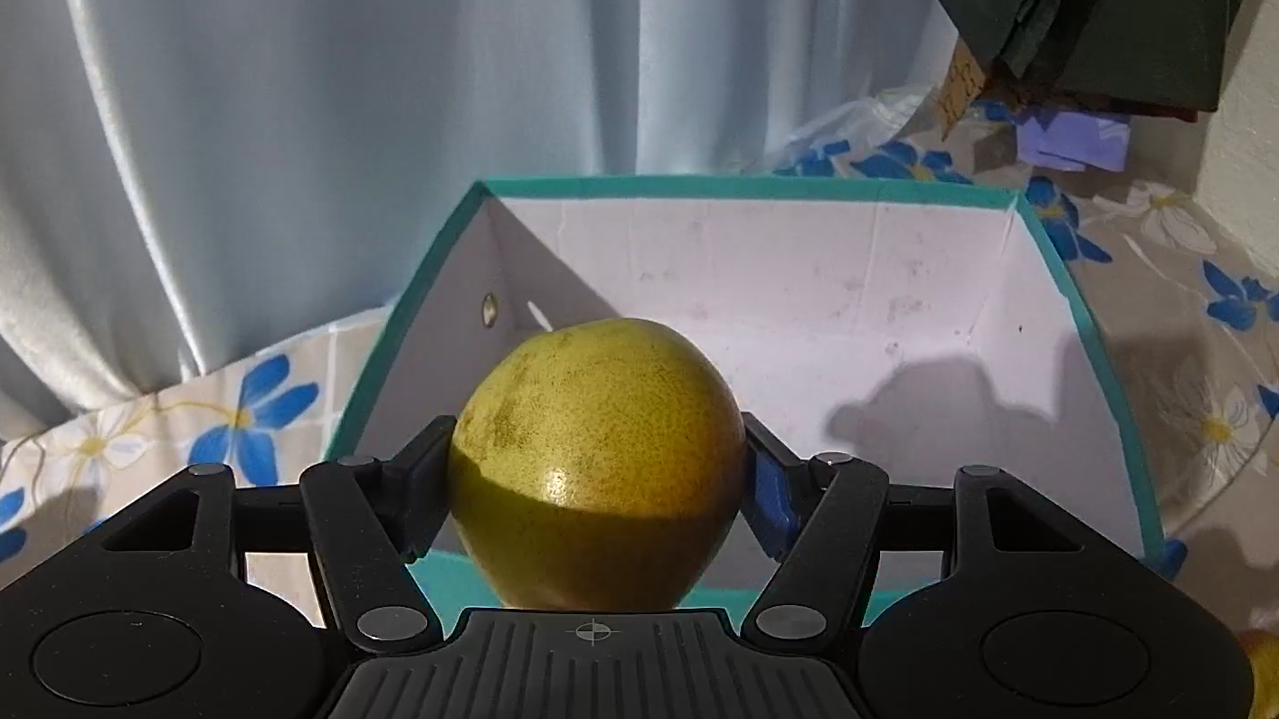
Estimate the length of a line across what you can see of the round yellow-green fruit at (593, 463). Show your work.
Actual size ≈ 5.5 cm
Opposite edges: (448, 458), (744, 469)
Size in pixels = √((744 - 448)² + (469 - 458)²) = 296 px
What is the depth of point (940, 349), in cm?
35.6
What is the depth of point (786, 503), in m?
0.104
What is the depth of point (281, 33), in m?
0.326
